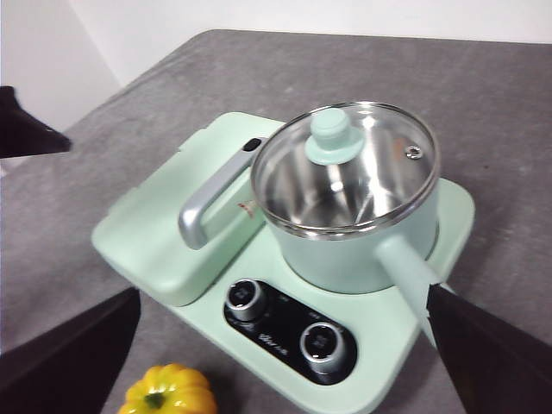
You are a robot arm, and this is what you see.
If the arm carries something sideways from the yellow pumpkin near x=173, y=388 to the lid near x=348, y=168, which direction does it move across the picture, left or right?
right
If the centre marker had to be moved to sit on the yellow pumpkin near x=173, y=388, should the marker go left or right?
left
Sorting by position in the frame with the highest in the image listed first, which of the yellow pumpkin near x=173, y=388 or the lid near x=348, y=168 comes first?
the lid
